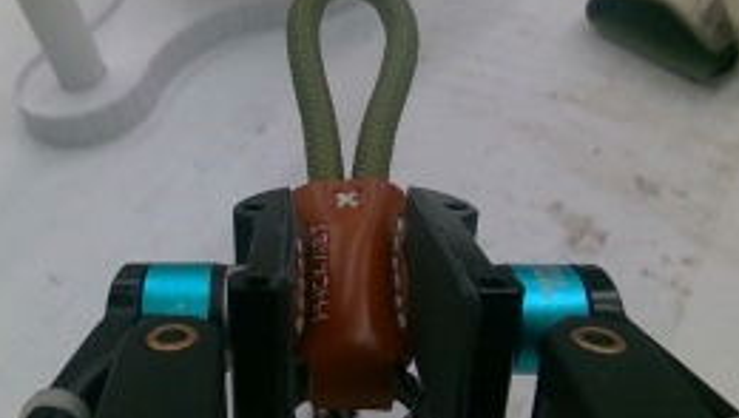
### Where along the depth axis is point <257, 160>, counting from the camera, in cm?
23.1 centimeters

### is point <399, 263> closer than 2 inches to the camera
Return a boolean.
False

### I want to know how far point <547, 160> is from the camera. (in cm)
22.9 centimeters

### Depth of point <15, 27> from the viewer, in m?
0.299 meters

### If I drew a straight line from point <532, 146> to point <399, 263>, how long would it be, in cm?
15.0 centimeters

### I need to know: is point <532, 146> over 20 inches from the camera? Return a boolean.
False

